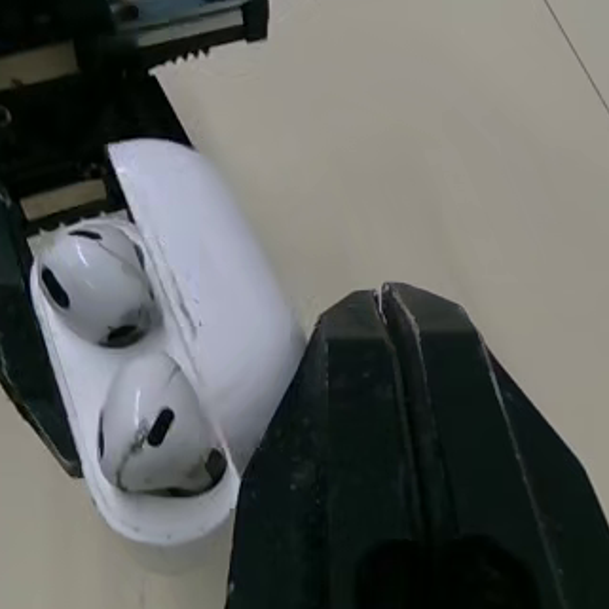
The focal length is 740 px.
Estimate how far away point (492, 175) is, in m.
0.309
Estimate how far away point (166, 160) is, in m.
0.104
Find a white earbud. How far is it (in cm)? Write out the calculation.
Position in the image: (158, 444)
Endpoints: (120, 371), (178, 494)
Size in pixels = √((178 - 120)² + (494 - 371)²) = 136 px
Actual size ≈ 1.6 cm
Depth = focal length · actual size / size in pixels = 740 · 1.6 / 136 = 8.7 cm
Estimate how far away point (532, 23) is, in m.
0.368
